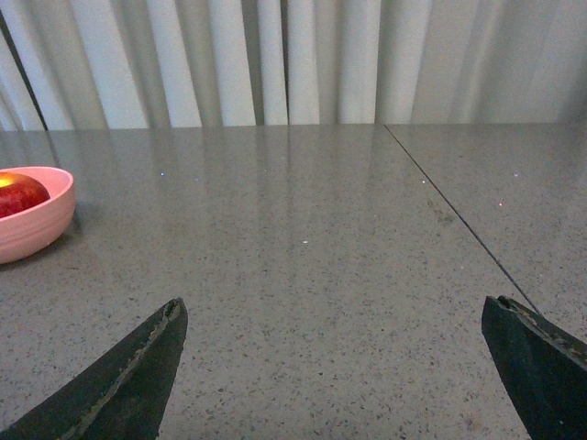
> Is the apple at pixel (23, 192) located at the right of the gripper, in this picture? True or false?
false
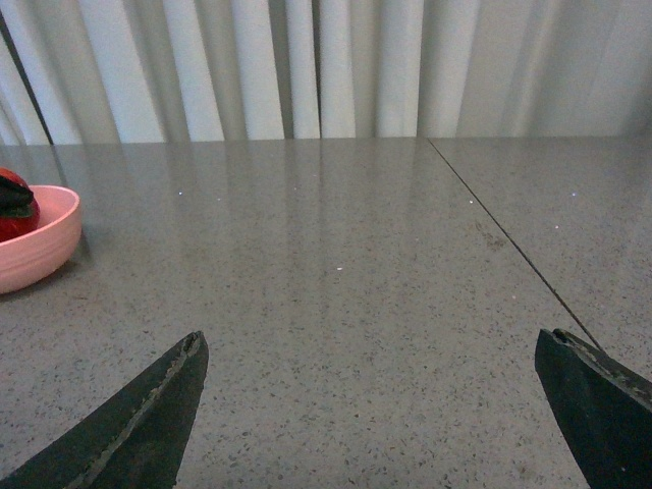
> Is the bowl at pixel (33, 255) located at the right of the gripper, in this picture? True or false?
false
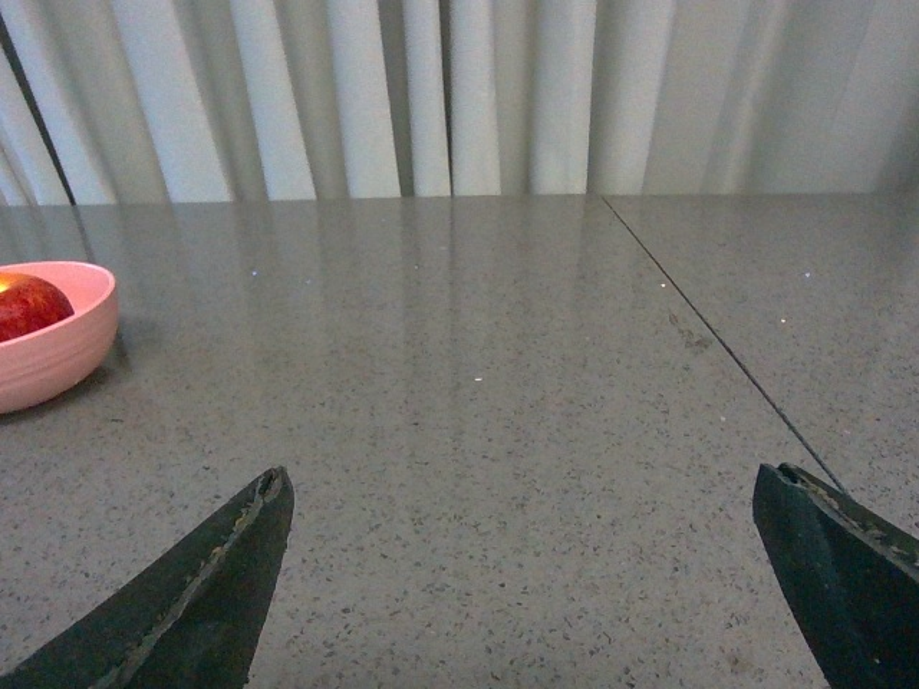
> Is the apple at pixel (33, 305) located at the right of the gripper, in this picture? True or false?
false
